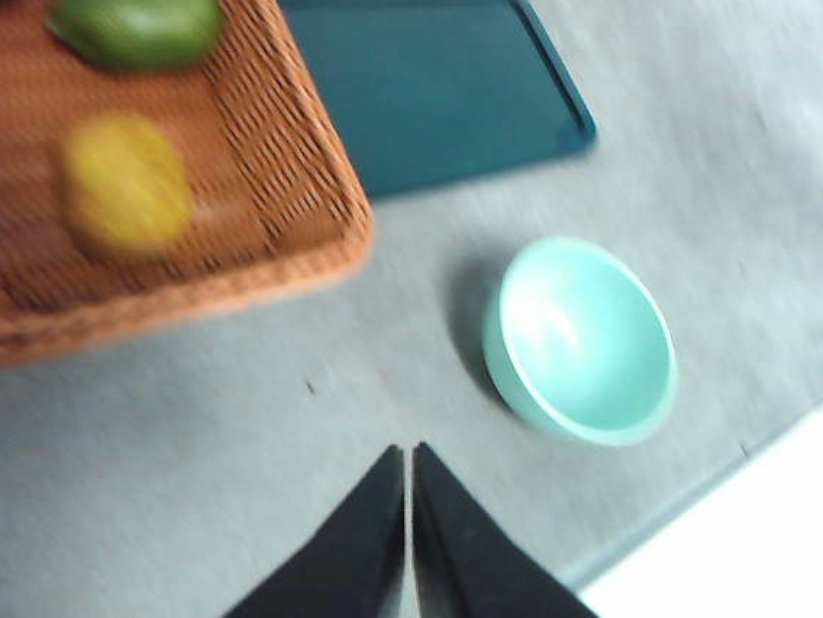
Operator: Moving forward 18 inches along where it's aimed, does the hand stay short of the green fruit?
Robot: no
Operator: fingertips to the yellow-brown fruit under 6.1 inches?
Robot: no
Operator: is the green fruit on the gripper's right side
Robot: no
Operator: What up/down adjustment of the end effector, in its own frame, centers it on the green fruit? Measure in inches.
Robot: It's 3.5 inches up.
